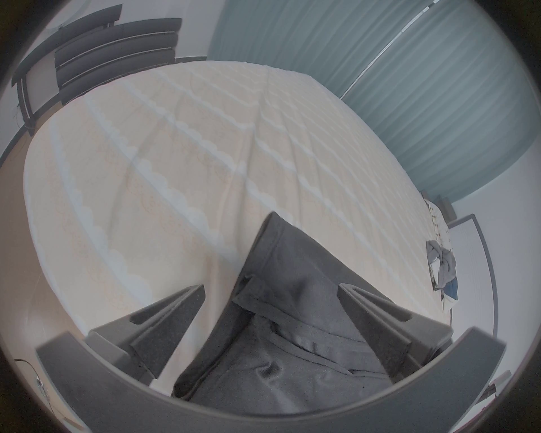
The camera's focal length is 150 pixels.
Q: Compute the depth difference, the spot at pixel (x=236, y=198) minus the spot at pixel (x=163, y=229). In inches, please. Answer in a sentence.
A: The range offset of the spot at pixel (x=236, y=198) beyond the spot at pixel (x=163, y=229) is 1.7 inches.
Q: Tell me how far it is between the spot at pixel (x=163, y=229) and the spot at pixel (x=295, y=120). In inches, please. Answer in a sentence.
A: From the spot at pixel (x=163, y=229) to the spot at pixel (x=295, y=120) it is 13.3 inches.
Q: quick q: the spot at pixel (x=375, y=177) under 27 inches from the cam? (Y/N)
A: Y
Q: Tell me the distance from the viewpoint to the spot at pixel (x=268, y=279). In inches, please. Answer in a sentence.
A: The range from the camera to the spot at pixel (x=268, y=279) is 5.1 inches.
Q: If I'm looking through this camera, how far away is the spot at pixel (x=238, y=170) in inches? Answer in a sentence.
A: Measured from the camera, the spot at pixel (x=238, y=170) is 6.6 inches away.
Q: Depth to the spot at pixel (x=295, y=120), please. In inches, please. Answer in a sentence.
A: From where the picture was taken, the spot at pixel (x=295, y=120) is about 11.7 inches away.
